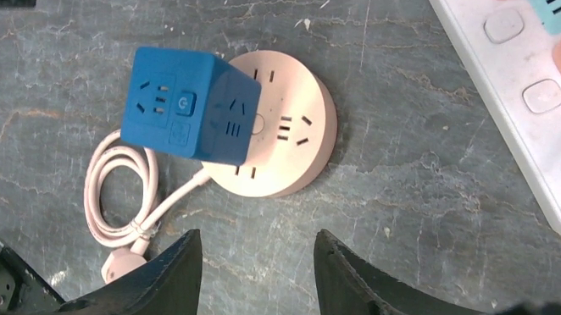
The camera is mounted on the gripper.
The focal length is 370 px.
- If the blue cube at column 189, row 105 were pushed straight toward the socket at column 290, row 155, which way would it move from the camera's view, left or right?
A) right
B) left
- A)
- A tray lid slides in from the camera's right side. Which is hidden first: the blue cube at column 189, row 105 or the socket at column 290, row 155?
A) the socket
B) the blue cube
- A)
